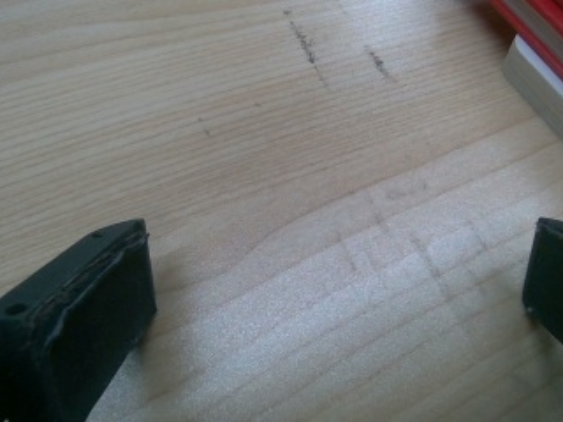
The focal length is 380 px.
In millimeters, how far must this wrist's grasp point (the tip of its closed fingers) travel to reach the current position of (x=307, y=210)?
12

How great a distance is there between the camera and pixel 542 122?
0.117m

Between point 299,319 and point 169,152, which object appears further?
point 169,152

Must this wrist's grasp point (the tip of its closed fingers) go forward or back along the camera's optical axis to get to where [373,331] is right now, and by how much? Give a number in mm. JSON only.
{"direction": "back", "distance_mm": 21}

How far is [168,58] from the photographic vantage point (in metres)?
0.137

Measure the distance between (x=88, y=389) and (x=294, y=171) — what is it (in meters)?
0.074

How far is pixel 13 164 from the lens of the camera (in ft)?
0.393

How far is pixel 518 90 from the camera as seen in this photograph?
123 mm

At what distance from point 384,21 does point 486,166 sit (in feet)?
0.225

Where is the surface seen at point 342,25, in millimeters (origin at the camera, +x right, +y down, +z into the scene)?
(23, -69, 141)

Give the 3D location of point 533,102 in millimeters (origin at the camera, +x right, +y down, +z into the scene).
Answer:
(81, -35, 119)

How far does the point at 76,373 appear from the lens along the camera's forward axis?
0.062 m

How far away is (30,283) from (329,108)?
95mm

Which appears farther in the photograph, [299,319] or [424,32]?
[424,32]

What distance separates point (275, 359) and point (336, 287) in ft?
0.076

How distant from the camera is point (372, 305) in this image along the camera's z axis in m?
0.095

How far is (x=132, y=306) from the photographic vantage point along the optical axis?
0.077m

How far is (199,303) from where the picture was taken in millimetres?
98

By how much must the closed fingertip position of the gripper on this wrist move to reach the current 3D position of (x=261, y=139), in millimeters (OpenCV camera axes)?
(-21, -30, 6)

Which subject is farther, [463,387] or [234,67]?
[234,67]

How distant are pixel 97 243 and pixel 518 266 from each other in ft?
0.329

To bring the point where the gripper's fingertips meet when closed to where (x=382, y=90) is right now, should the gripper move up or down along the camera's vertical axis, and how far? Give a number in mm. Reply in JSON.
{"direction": "up", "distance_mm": 48}

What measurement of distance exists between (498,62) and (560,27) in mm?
24

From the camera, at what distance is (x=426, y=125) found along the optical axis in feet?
0.390

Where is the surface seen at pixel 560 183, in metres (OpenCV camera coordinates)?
(0.082, -0.008, 0.107)
